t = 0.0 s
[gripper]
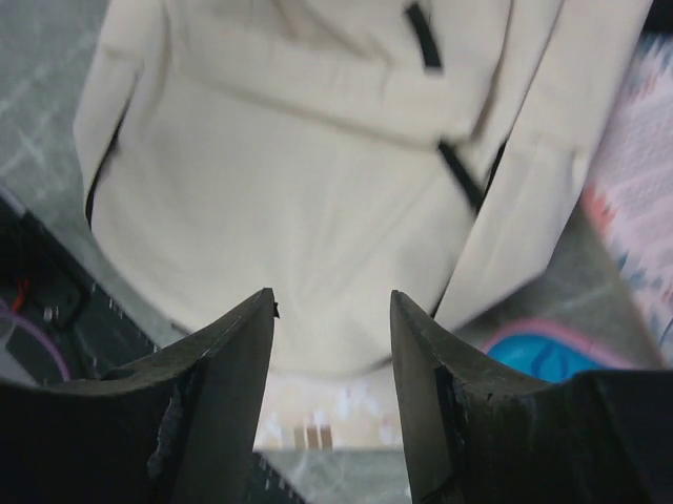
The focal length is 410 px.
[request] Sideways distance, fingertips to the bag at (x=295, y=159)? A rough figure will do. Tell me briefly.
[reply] Should be 3 cm left.
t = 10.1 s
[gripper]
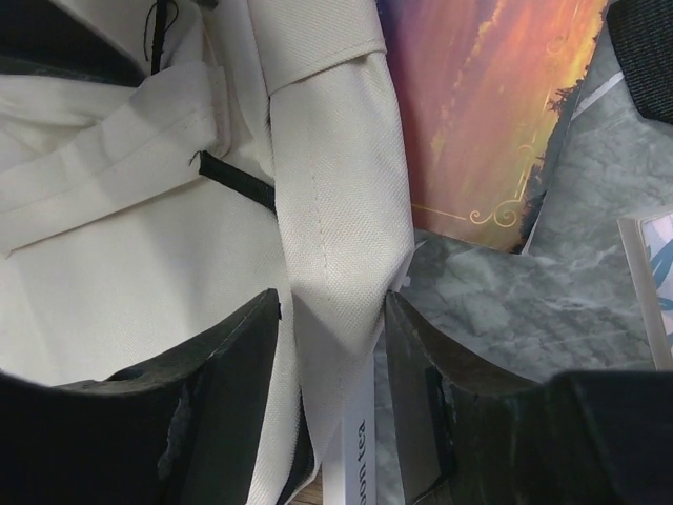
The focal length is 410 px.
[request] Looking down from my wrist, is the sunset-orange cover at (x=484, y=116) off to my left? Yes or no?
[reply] no
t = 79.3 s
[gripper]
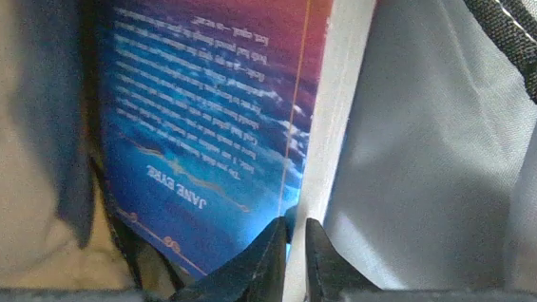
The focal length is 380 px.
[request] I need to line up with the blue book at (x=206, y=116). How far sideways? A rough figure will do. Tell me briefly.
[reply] Estimate: 4 cm left.
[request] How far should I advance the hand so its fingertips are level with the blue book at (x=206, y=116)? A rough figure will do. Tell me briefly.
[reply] 4 cm along the approach axis.
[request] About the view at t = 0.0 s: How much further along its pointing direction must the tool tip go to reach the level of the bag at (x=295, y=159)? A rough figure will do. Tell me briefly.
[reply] That'd be 14 cm.
